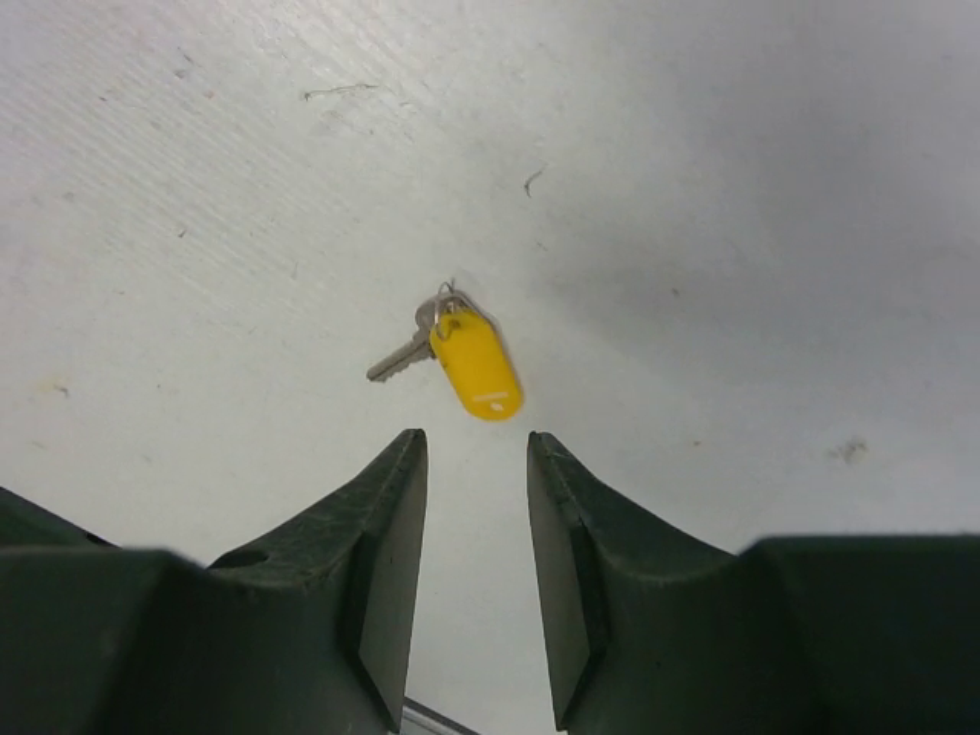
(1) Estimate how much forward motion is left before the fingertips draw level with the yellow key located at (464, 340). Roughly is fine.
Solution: 5 centimeters
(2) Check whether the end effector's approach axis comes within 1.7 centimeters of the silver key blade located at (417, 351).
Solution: no
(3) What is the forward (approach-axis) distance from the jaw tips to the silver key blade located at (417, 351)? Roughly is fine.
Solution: 6 centimeters
